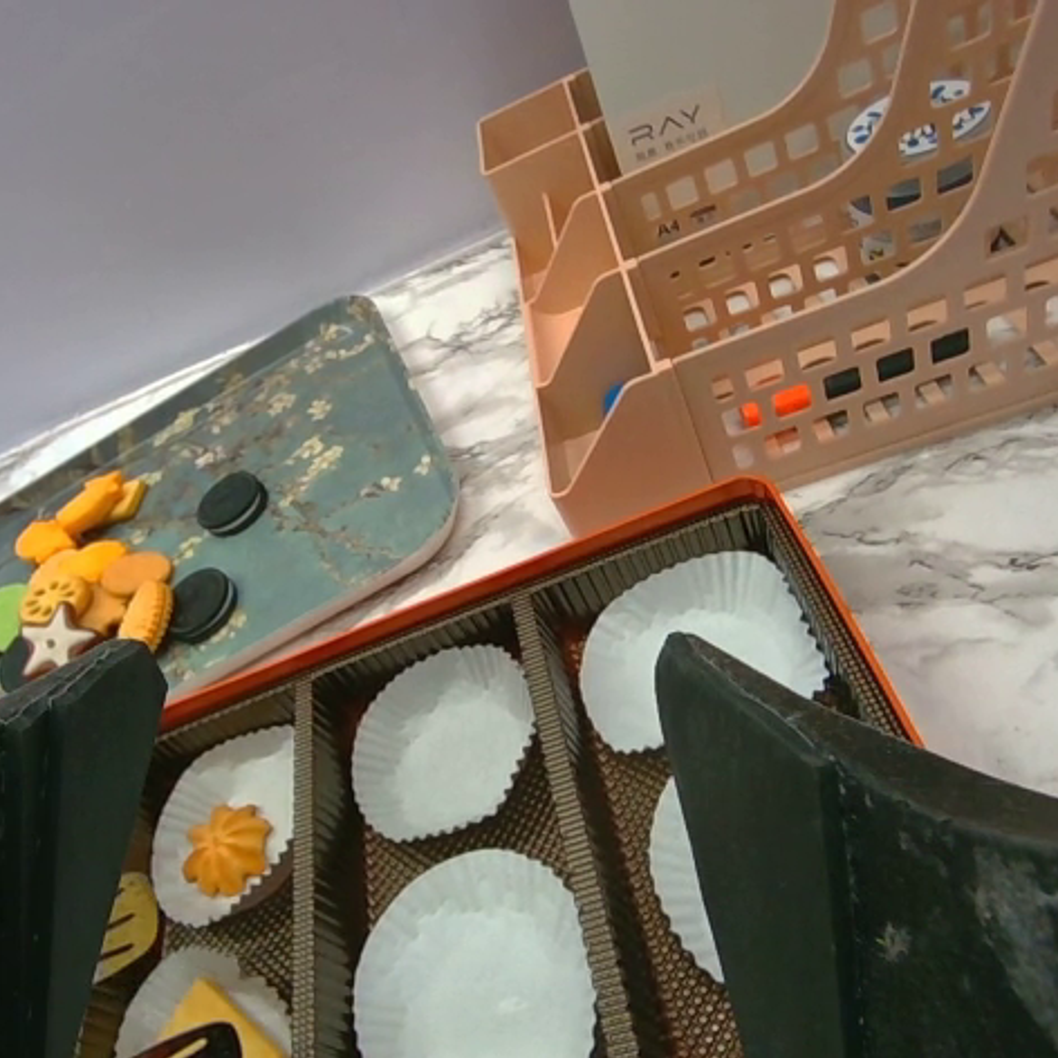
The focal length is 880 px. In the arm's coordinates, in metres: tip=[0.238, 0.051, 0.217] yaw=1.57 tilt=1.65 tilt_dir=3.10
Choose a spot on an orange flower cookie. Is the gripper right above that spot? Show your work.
Orange flower cookie: pixel (229, 846)
Where the gripper would land: (693, 1004)
Offset right in the picture ≈ -0.184 m
Offset up in the picture ≈ 0.090 m
Picture right, in the arm's axes = (cos(yaw), sin(yaw)) = (cos(1.57), sin(1.57)) = (0.001, 1.000)
Picture up, in the arm's axes = (-sin(yaw), cos(yaw)) = (-1.000, 0.001)
Move = offset right · picture right + offset up · picture up = -0.184 · (0.001, 1.000) + 0.090 · (-1.000, 0.001) = (-0.090, -0.184) m
New position = tip + move = (0.238, 0.051) + (-0.090, -0.184) = (0.148, -0.133) m
Length of the move = √((-0.090)² + (-0.184)²) = 0.205 m
Lined up (within 0.02 m)? 0.205 ≥ 0.02, so no
